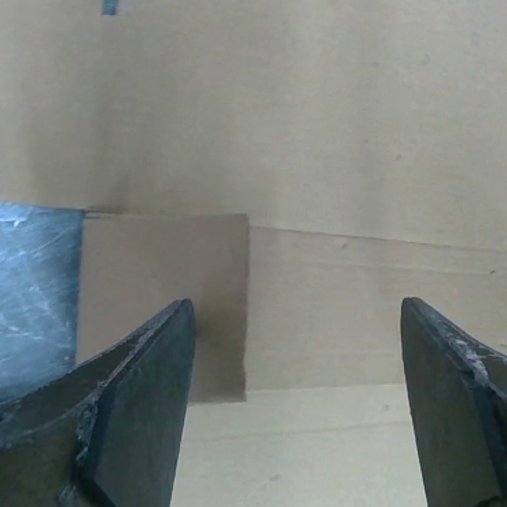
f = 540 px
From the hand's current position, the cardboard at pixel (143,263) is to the left.
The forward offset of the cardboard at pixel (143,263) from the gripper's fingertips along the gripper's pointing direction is 2.1 centimetres.
